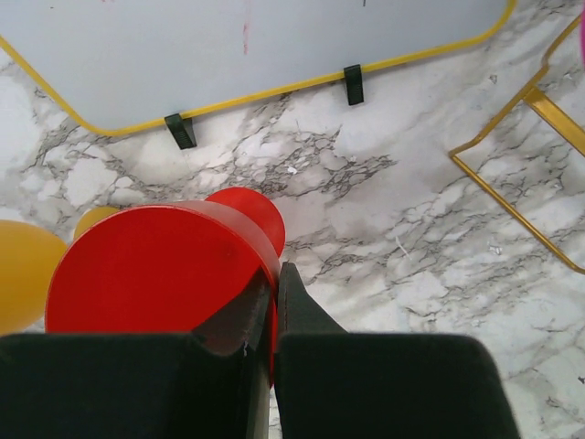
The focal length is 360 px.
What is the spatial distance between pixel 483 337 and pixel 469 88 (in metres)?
0.221

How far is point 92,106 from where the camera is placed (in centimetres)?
28.8

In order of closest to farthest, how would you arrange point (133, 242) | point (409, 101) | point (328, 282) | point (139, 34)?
point (133, 242)
point (139, 34)
point (409, 101)
point (328, 282)

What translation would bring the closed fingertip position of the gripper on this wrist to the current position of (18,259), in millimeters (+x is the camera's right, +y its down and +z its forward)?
(-162, 3, 67)

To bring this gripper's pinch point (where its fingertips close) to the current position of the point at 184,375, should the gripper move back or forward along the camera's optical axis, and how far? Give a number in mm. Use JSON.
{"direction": "back", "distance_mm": 114}

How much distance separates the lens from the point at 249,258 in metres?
0.167

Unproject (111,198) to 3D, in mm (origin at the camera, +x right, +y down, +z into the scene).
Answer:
(-180, -25, 349)

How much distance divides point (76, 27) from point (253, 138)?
0.492 ft

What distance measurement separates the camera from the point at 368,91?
309mm

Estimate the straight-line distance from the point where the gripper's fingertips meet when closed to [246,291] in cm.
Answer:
4.1

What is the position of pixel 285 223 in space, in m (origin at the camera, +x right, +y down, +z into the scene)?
(-0.009, 0.000, 0.332)

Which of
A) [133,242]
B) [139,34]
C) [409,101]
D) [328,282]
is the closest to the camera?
[133,242]

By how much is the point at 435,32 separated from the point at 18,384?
0.305 m

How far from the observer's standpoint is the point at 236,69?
10.73 inches

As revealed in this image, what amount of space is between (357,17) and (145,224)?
7.94 inches

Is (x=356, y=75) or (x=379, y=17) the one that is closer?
(x=379, y=17)

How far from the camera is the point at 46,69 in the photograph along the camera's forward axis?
0.258m

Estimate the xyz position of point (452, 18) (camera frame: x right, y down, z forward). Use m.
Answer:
(0.112, -0.147, 0.253)

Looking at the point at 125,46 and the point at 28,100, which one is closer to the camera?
the point at 125,46

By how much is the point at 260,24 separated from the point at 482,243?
0.254 metres

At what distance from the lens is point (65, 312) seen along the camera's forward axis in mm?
140

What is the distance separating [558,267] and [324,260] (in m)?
0.204

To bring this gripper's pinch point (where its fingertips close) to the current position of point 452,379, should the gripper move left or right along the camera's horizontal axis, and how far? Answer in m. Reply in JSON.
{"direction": "right", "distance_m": 0.020}

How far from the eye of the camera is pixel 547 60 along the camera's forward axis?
0.953ft

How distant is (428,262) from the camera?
1.054 ft

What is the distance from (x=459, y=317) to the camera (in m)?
0.324

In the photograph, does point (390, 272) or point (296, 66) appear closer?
point (296, 66)
